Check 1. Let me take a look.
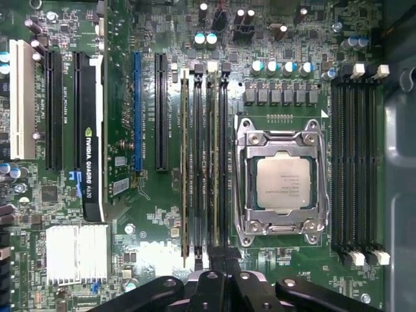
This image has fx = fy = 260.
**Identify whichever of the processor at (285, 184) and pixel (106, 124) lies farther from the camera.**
The processor at (285, 184).

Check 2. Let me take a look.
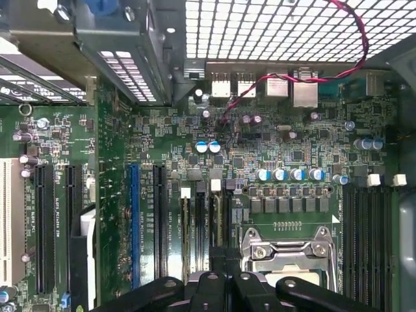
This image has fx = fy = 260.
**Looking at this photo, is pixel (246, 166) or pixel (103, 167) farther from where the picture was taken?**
Pixel (246, 166).

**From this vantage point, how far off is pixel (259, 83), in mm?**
176 millimeters.

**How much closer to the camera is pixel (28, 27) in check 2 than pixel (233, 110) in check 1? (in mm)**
128 millimeters.

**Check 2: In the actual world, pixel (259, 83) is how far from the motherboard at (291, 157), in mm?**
61 millimeters.

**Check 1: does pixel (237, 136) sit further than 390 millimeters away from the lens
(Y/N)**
N.

